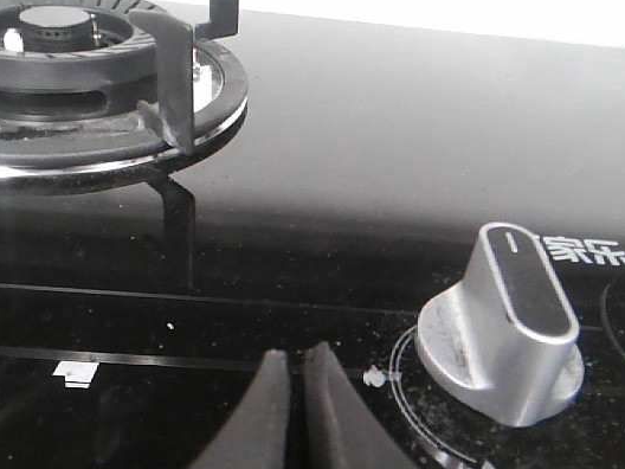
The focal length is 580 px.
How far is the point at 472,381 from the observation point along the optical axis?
0.464 ft

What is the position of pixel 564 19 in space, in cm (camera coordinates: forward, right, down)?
(57.1, 24.4, -20.9)

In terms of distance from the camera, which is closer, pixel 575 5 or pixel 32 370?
pixel 32 370

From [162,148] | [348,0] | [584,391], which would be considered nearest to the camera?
[584,391]

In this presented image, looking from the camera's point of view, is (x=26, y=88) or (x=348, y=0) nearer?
(x=26, y=88)

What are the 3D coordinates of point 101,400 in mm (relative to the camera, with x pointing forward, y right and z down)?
(144, -52, 41)

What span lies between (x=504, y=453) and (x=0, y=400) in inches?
4.86

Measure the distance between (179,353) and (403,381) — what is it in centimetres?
6.2

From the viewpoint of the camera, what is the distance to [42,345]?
15.8 cm

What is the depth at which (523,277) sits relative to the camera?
14.1cm

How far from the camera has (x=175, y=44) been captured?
8.07 inches

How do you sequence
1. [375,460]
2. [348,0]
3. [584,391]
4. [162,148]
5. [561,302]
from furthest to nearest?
[348,0], [162,148], [584,391], [561,302], [375,460]

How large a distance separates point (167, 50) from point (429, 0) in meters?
0.418

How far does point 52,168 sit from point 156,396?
0.389 ft

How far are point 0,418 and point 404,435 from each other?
3.80 inches

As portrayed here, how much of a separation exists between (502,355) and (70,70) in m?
0.205

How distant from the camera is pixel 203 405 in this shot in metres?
0.146

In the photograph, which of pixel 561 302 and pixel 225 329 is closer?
pixel 561 302

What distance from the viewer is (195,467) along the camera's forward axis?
0.218 feet

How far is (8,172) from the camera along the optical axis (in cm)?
22.0

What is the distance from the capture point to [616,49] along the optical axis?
49.7 centimetres

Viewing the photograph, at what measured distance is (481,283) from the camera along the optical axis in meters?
0.147

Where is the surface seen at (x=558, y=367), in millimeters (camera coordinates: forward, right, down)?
(131, 54, 29)
